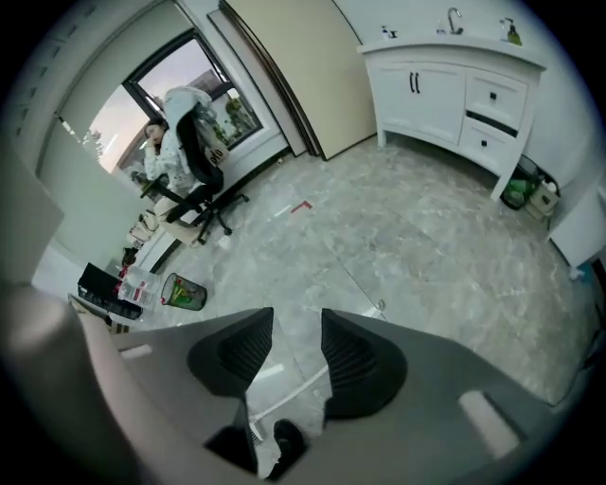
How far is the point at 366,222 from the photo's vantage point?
2.372 ft

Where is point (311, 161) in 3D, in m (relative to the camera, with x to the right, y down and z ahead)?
(0.118, -0.770, 1.294)

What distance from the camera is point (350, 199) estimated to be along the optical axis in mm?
847

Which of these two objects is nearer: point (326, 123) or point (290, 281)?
point (290, 281)

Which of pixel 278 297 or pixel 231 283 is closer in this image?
pixel 278 297

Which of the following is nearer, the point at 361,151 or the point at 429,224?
the point at 429,224

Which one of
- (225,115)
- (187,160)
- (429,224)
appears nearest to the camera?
(429,224)

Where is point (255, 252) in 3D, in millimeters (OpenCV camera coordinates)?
(-298, 86, 943)

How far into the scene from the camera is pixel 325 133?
104.0cm

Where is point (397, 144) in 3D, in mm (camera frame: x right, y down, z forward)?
(854, -831, 959)

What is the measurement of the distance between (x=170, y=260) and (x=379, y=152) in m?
2.720

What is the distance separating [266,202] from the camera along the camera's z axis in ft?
3.993

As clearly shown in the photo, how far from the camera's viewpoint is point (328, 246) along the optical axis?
0.743m

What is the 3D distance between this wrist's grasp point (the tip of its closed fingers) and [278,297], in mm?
650

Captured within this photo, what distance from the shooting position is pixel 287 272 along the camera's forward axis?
0.761 metres

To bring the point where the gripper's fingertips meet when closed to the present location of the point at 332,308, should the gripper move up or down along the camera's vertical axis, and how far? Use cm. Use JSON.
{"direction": "down", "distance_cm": 24.3}

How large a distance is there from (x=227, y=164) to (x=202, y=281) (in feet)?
4.063

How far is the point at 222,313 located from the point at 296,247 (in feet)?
2.079

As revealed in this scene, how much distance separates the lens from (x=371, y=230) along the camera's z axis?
2.252 ft

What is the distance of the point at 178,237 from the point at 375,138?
86.20 inches

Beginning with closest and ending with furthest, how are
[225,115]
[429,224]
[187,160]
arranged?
[429,224] < [187,160] < [225,115]

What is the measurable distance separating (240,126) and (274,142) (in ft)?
1.770

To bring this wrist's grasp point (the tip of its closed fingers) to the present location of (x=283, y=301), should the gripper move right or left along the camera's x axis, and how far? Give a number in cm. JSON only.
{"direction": "left", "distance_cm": 7.1}

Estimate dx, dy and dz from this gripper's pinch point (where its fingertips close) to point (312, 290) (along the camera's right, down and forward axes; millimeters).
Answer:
(73, 187, 547)

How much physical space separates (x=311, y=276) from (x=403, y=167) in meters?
0.973

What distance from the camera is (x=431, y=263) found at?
0.483 meters

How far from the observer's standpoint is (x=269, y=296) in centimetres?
72.4
